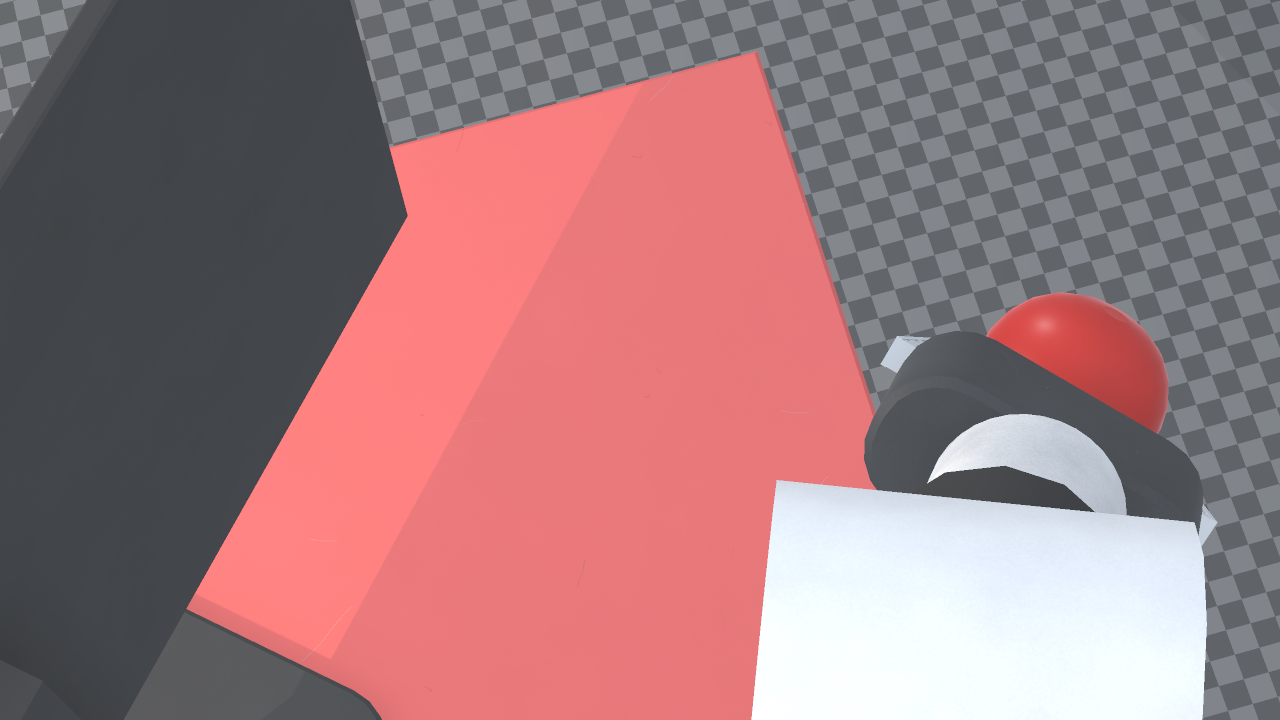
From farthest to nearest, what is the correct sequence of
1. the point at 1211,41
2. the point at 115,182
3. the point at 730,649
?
the point at 1211,41 → the point at 730,649 → the point at 115,182

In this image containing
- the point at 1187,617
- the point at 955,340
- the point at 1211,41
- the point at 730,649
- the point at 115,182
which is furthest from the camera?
the point at 1211,41

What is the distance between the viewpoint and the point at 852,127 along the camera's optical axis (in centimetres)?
208.6

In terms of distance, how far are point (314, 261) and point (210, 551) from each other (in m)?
0.125

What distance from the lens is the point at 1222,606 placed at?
1946 millimetres

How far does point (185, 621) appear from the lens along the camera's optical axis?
44.80 inches

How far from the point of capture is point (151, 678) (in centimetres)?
113.0

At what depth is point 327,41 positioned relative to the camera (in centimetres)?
93.0

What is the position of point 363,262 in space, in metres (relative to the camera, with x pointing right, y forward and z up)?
(-0.111, 1.079, 0.039)

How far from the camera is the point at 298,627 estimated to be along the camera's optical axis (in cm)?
114.6

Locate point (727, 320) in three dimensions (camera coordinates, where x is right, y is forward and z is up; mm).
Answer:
(39, 1190, 17)

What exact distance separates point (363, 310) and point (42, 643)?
0.313 m

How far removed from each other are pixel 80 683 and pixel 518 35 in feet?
3.978

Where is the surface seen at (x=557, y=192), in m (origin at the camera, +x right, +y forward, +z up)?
(-0.037, 1.213, 0.076)

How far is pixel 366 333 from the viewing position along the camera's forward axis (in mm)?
1192

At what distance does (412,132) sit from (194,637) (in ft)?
3.290

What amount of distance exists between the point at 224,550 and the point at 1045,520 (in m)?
0.537

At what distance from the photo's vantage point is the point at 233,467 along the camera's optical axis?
1033 millimetres

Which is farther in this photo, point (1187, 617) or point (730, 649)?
point (730, 649)

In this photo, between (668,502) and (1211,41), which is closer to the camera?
(668,502)

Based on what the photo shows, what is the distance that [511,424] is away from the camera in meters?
1.175

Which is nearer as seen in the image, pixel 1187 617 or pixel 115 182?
pixel 1187 617

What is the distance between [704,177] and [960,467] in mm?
426
